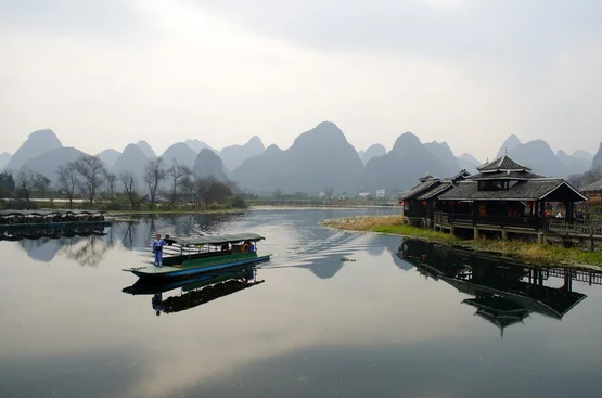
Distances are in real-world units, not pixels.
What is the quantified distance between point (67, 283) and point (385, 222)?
40.9 metres

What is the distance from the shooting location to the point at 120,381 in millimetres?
11128

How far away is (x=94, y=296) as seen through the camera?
2018 cm

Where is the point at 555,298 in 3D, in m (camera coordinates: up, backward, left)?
(-5.03, -19.43, -12.83)

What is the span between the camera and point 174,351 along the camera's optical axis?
13.1 meters

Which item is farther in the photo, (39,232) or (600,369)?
(39,232)

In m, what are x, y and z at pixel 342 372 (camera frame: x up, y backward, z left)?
(-5.20, -11.64, -1.23)

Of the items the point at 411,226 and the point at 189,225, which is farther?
the point at 189,225

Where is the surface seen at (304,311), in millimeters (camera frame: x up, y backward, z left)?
(-5103, -17628, -151)

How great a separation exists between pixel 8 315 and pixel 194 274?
950 centimetres

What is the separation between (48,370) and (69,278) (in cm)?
1433

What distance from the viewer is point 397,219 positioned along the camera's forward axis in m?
55.5

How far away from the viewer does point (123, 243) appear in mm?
40740

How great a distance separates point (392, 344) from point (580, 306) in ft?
35.6

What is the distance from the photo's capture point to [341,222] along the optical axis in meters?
61.2

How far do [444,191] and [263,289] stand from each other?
96.5 ft

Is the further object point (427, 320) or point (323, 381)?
point (427, 320)

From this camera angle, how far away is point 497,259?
2924 centimetres

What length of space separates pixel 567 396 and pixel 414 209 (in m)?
40.8

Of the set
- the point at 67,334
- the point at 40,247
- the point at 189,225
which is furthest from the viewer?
the point at 189,225

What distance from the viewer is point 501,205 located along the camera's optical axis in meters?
35.2

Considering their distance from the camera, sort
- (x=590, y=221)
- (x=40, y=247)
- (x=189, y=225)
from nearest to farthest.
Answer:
(x=590, y=221) < (x=40, y=247) < (x=189, y=225)

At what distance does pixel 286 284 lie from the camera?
22975mm
